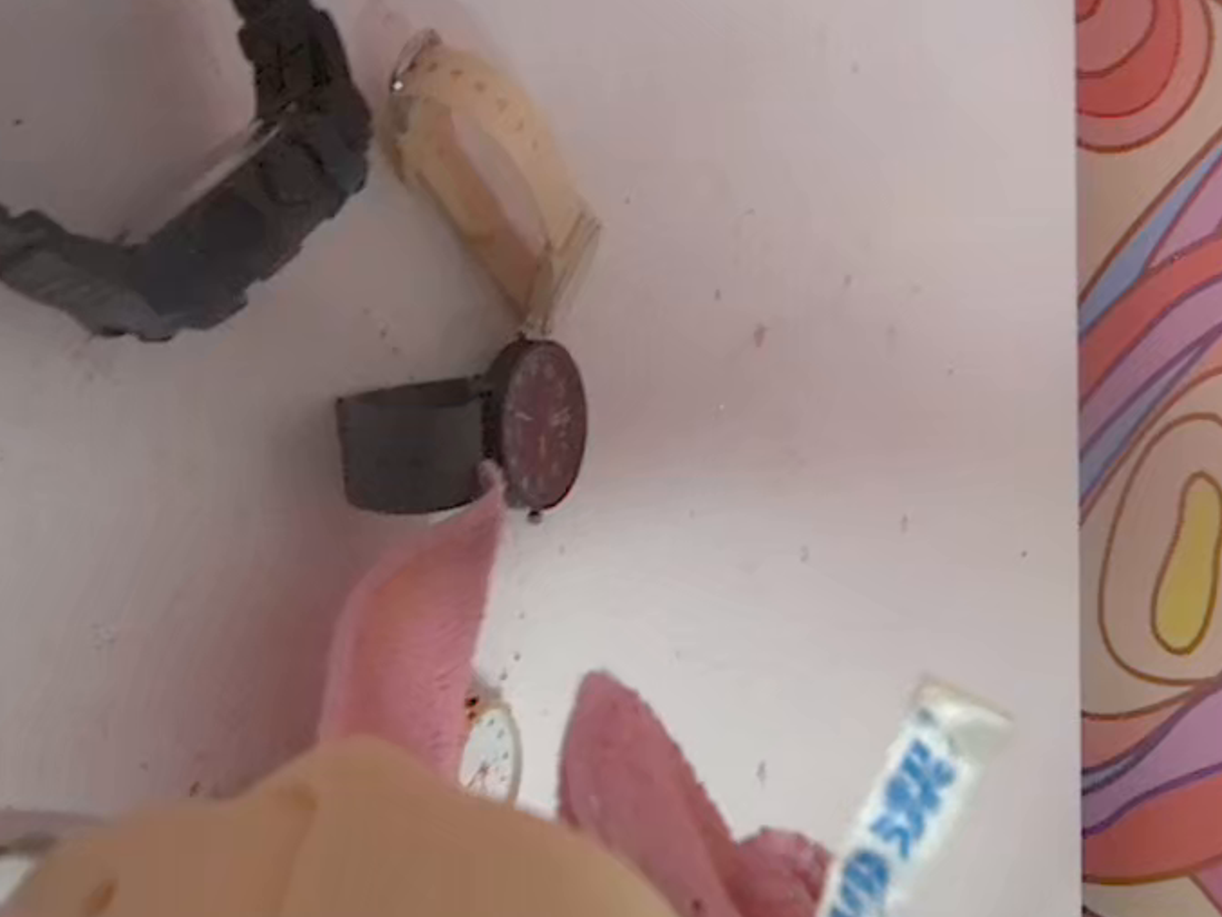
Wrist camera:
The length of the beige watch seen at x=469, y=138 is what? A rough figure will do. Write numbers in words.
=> sixty-four millimetres
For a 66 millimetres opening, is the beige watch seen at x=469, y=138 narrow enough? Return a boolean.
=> true
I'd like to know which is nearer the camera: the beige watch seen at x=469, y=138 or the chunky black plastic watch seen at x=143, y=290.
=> the chunky black plastic watch
